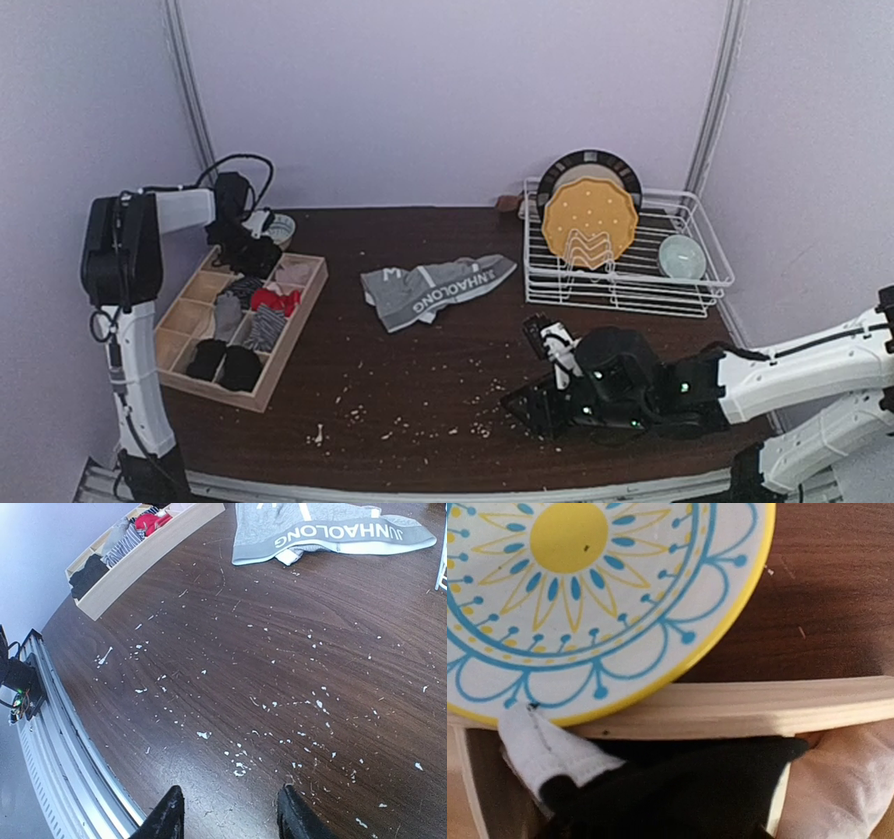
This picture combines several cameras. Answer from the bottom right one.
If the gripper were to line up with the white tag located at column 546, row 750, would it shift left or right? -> Left!
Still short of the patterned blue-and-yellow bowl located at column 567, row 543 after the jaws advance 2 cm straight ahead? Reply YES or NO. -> YES
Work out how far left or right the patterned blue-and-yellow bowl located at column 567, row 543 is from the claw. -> Approximately 1.3 in to the left.
